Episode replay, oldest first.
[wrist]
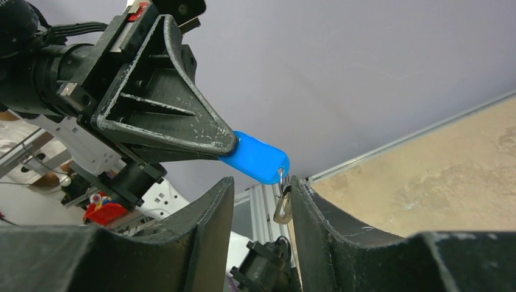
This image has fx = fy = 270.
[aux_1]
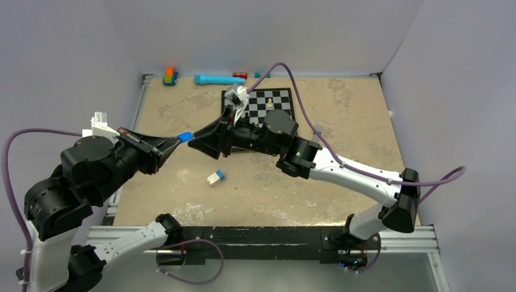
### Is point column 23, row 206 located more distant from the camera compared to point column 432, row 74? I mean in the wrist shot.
yes

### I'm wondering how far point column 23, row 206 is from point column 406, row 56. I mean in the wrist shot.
about 294.1 cm

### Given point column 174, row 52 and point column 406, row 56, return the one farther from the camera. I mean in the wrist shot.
point column 406, row 56

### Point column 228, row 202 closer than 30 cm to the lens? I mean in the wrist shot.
yes

